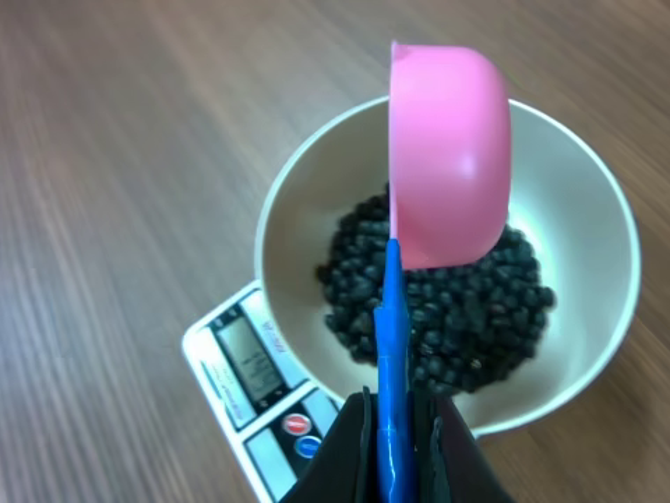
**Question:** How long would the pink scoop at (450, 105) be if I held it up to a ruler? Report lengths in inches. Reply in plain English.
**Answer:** Roughly 2.6 in at its longest.

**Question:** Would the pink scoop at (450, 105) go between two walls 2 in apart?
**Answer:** yes

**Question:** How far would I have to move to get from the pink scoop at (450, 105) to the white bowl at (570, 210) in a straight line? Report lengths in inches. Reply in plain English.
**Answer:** That's roughly 5.3 in.

